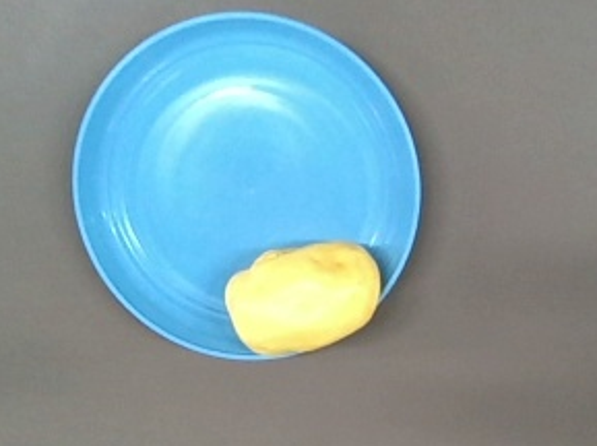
I'm about to grab the potato. How wide is it? (in m) Tell me briefly.
The potato is approximately 0.057 m in width.
Find the distance between the potato located at [306, 298] and the plate located at [242, 137]. (in m) Use a full sentence.
Measured in 3D, the distance from the potato located at [306, 298] to the plate located at [242, 137] is 0.107 m.
what length is the potato
(in m) Tell me briefly.
Tip to tip, the potato measures about 0.088 m.
